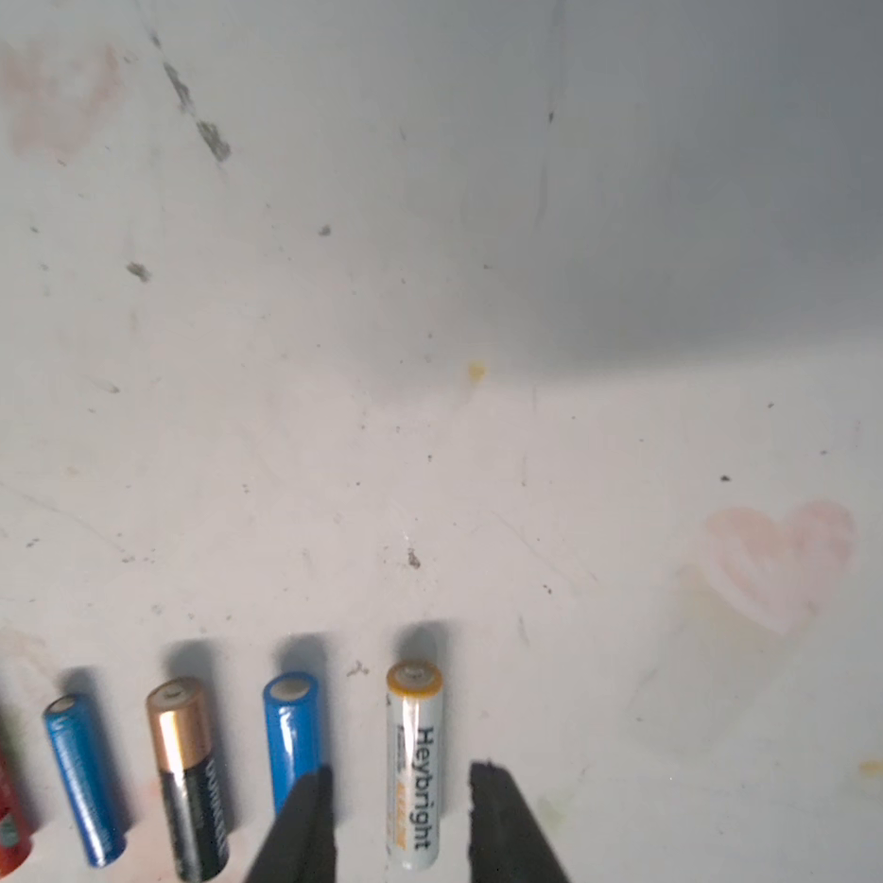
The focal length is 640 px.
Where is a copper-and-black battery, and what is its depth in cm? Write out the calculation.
Pixel: (179, 701)
Opposite edges: (172, 680), (206, 880)
Apparent size = √((206 - 172)² + (880 - 680)²) = 203 px
Actual size ≈ 5.1 cm
Distance from the camera = focal length × actual size / apparent size = 640 × 5.1 / 203 = 16.1 cm
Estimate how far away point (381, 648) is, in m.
0.165
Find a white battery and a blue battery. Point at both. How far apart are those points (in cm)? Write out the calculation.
White battery: at (418, 701), depth ≈ 15.3 cm
Blue battery: at (71, 713), depth ≈ 16.3 cm
Gap across the image ≈ 8.9 cm
Depth gap = 16.3 - 15.3 = 1.0 cm
Total distance = √(gap across the image² + depth gap²) = √(8.9² + 1.0²) = 9.0 cm
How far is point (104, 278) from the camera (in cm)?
14.9
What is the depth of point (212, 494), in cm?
15.8
